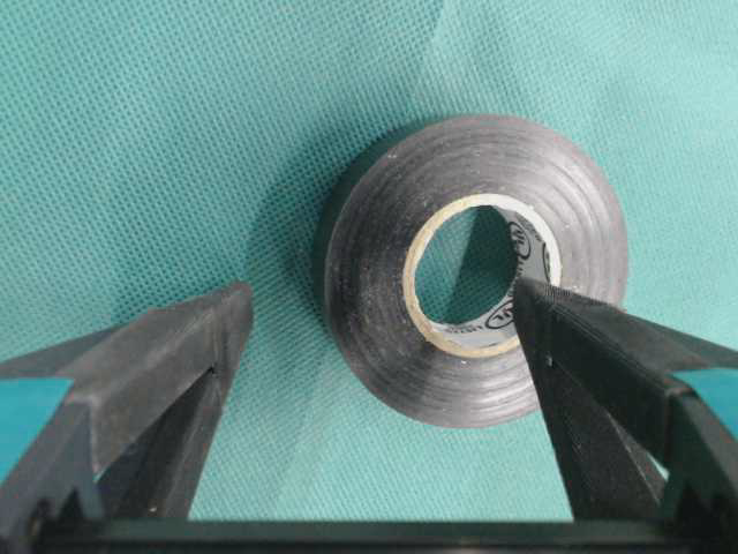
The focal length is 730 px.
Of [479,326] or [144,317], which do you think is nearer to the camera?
[144,317]

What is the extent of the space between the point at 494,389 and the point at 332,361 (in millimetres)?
38

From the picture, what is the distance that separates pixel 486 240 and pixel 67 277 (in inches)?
3.72

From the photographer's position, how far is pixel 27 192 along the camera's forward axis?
0.15 m

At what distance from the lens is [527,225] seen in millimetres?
160

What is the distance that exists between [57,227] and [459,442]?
0.11m

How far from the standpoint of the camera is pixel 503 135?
15.0 cm

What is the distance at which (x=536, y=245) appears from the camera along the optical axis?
163 mm

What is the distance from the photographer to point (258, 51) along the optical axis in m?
0.15

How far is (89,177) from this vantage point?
0.15 meters

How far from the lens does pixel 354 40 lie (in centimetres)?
15.8

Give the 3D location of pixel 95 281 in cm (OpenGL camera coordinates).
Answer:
(-5.7, -0.2, -15.9)

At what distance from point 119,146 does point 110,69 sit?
1.5cm

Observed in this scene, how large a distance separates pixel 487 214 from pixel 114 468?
0.318ft

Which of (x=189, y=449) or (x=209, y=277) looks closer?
(x=189, y=449)

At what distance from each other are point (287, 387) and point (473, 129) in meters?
0.07

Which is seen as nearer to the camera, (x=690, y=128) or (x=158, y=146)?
(x=158, y=146)

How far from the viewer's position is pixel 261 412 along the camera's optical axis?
0.569ft

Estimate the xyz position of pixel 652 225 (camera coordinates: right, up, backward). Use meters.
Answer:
(0.073, 0.011, -0.183)

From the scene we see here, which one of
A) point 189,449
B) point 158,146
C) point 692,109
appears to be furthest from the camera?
point 692,109

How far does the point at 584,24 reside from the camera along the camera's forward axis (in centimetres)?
16.8

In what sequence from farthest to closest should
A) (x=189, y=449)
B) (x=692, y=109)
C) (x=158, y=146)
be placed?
(x=692, y=109) > (x=158, y=146) > (x=189, y=449)

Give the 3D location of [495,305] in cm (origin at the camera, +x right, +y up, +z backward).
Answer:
(3.3, -0.8, -17.8)
